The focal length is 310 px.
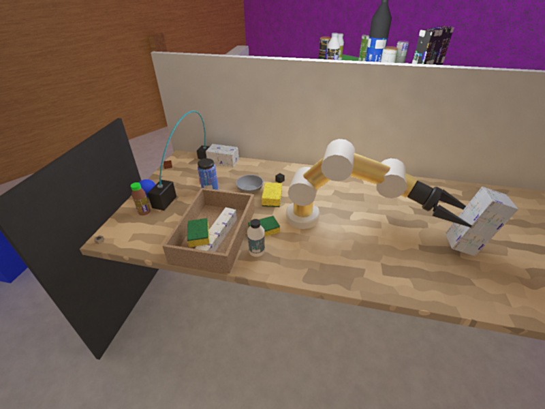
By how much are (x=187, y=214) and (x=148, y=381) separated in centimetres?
99.2

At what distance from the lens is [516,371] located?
153.0 centimetres

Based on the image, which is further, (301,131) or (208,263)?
(301,131)

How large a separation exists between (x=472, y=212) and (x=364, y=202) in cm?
36.4

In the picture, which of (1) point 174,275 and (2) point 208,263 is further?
(1) point 174,275

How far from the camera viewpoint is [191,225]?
989mm

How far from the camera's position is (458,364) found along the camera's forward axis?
1.558m

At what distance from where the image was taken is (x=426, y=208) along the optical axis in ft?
3.163

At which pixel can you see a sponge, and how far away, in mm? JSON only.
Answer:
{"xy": [272, 195], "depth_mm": 1169}

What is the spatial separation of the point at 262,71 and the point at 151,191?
619mm

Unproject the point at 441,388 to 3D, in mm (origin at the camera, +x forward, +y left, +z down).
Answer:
(1471, -795, 865)

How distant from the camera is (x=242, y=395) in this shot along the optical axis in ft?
4.774

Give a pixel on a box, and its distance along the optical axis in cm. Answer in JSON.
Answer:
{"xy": [223, 155], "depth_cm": 137.2}

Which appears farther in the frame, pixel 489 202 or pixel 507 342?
pixel 507 342

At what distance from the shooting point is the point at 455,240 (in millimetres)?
951

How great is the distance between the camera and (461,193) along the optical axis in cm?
123.6

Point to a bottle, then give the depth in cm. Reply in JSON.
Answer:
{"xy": [139, 199], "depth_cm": 110.2}

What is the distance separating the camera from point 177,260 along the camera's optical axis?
0.946 meters

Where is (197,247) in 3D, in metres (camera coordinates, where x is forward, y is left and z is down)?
(0.949, 0.228, 0.131)

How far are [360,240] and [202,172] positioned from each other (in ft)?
2.001
